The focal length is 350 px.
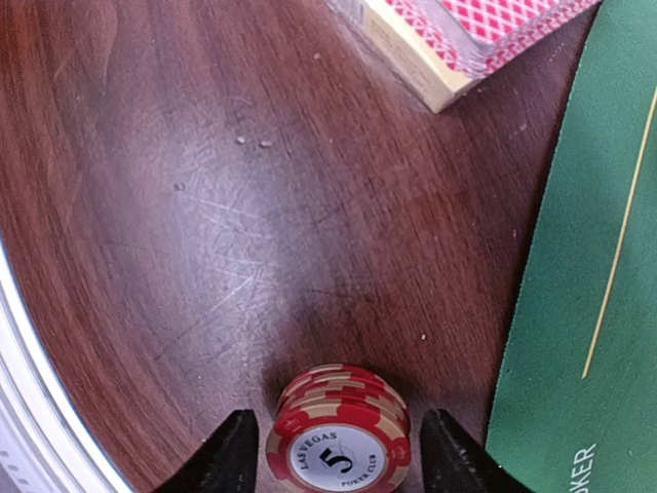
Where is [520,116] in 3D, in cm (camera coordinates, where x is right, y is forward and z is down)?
(5.7, 9.0, -3.9)

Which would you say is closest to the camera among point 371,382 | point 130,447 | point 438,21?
point 438,21

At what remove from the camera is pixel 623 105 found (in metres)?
0.084

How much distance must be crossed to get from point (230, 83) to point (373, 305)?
79 millimetres

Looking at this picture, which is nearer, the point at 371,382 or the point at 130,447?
the point at 371,382

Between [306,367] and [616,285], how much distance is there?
109 mm

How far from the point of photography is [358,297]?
0.326 feet

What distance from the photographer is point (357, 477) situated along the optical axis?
0.081m

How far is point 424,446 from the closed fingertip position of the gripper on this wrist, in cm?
3.0

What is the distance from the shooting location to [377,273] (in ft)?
0.323

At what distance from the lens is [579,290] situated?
0.305 ft

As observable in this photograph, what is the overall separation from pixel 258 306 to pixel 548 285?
0.295ft

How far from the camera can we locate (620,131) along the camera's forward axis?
0.280 feet

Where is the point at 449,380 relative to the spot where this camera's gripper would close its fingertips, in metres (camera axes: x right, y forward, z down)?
(0.035, 0.009, -0.011)

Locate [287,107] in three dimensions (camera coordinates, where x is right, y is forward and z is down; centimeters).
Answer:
(-1.3, 9.4, -3.9)

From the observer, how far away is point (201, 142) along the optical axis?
0.318 feet

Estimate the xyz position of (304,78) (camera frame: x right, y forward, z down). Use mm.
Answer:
(-8, 93, -48)

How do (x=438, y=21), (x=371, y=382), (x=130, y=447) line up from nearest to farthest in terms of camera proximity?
(x=438, y=21), (x=371, y=382), (x=130, y=447)

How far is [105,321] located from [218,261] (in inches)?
2.14

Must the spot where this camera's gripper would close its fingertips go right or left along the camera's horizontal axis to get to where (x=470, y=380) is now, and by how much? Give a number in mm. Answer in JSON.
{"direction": "right", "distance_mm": 42}

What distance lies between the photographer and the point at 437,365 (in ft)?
0.330

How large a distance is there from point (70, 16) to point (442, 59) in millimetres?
147

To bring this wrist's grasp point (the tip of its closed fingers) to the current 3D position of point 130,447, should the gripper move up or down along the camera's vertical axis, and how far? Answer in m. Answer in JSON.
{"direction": "down", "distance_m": 0.032}

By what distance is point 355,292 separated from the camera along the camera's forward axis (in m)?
0.099

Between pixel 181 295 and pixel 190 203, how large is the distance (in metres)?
0.029
